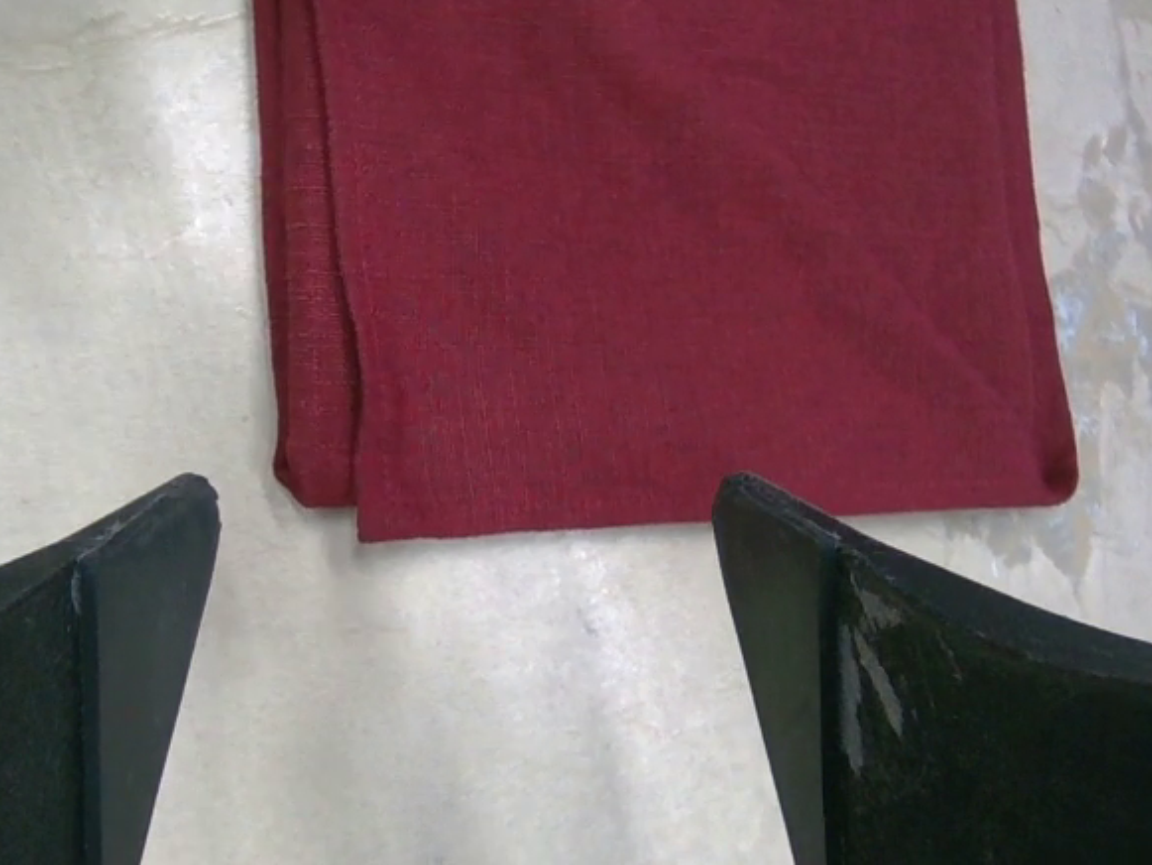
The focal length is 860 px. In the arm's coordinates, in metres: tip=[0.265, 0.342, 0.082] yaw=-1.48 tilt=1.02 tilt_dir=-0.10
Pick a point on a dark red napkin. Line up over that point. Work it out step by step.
Dark red napkin: at (653, 248)
Where the gripper would land: (387, 488)
Error right in the image: about 0.074 m
Error up in the image: about 0.067 m
Image right, in the arm's axes = (cos(yaw), sin(yaw)) = (cos(-1.48), sin(-1.48)) = (0.091, -0.996)
Image up, in the arm's axes = (-sin(yaw), cos(yaw)) = (0.996, 0.091)
Move = error right * image right + error up * image up = 0.074 * (0.091, -0.996) + 0.067 * (0.996, 0.091) = (0.073, -0.068) m
New position = tip + move = (0.265, 0.342) + (0.073, -0.068) = (0.338, 0.274) m
Length of the move = sqrt(0.073^2 + (-0.068)^2) = 0.100 m
Lined up to begin with (within 0.02 m)? 0.100 >= 0.02, so no
